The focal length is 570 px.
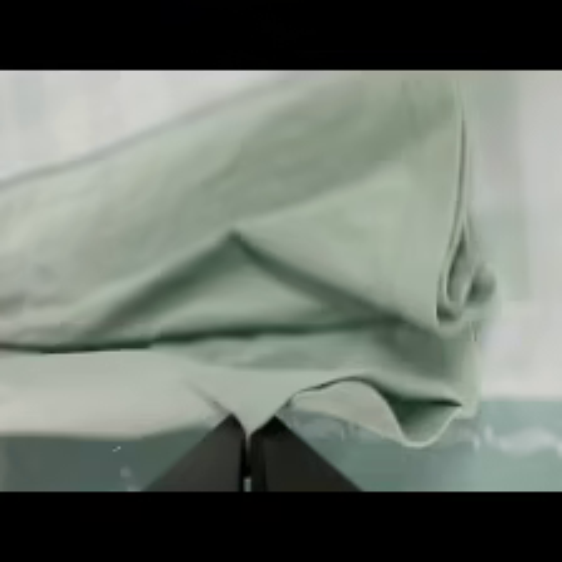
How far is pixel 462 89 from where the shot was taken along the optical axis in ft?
0.832

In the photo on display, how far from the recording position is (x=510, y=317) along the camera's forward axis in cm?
24.9

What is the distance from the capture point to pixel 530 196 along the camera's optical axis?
9.40 inches

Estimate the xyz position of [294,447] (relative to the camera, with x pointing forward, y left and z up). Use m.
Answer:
(0.158, -0.014, -0.037)

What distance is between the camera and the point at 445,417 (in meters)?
0.267

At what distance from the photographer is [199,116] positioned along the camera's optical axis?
337mm

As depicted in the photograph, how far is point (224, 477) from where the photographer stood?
13.8 cm

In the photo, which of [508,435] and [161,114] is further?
[161,114]

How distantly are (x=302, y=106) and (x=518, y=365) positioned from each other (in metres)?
0.163

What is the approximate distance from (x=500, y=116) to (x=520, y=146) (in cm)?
1.6

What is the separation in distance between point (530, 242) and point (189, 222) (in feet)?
0.560

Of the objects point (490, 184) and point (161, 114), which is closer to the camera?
point (490, 184)

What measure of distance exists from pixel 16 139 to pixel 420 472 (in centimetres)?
37.1

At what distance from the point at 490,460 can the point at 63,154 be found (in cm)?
33.2

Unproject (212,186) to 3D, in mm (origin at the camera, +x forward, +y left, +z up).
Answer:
(317, 18, 70)

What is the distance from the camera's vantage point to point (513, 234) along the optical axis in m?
0.245

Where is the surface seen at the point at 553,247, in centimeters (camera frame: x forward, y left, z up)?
(23.6, -12.6, 2.7)

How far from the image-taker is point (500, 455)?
258 mm

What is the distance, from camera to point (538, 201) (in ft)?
0.778

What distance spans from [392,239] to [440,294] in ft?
0.113
